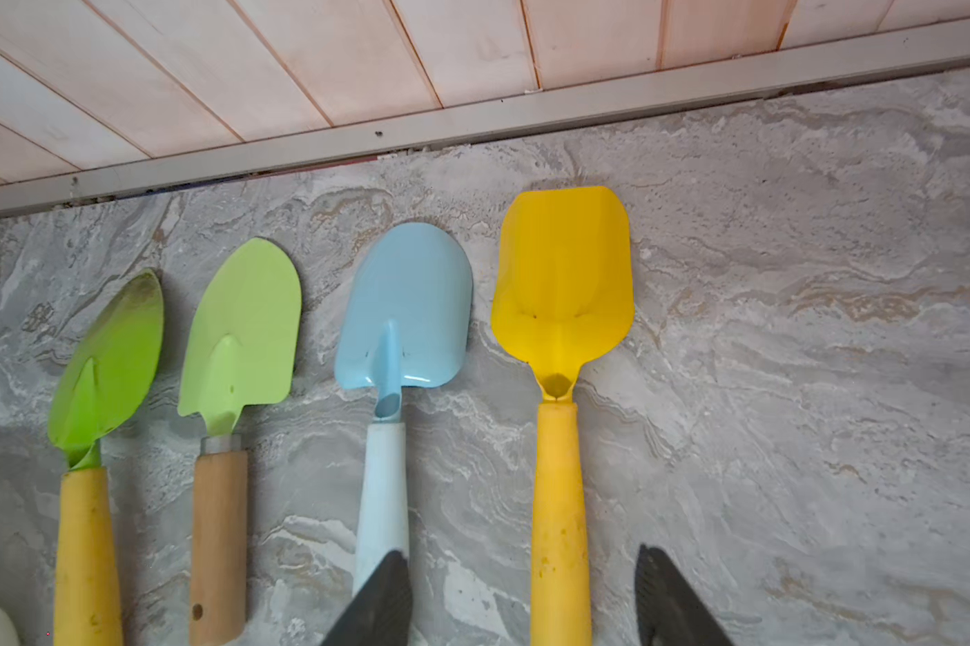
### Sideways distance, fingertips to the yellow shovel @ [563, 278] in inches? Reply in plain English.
Seen from the wrist camera, the yellow shovel @ [563, 278] is offset from the fingertips by 0.5 inches to the right.

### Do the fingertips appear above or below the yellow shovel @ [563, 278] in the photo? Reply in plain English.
The fingertips appear below the yellow shovel @ [563, 278] in the photo.

